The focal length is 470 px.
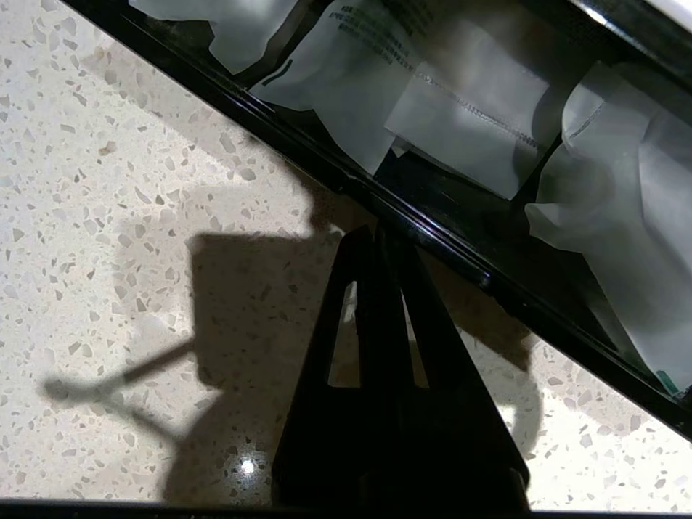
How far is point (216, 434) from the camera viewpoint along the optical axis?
17.0cm

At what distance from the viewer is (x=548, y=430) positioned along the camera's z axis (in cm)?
16.6

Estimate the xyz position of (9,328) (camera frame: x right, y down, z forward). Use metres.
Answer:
(-0.123, 0.025, 0.168)

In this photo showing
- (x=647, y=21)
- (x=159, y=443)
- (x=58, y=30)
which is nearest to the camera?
(x=647, y=21)

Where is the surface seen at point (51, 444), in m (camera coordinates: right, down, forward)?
(-0.112, 0.070, 0.174)

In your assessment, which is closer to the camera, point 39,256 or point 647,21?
point 647,21

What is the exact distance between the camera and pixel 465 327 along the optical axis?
0.528ft

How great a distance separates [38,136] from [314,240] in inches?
3.93

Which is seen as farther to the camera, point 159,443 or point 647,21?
point 159,443

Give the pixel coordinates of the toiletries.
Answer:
[452, 122]

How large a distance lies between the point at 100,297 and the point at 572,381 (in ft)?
0.549

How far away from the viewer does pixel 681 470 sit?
0.167 m

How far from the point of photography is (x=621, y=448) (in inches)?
6.56

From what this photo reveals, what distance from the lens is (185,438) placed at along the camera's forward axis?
17.1cm

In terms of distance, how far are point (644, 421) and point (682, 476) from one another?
0.025 meters

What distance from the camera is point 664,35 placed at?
8.1 cm

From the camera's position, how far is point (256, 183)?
15.6cm
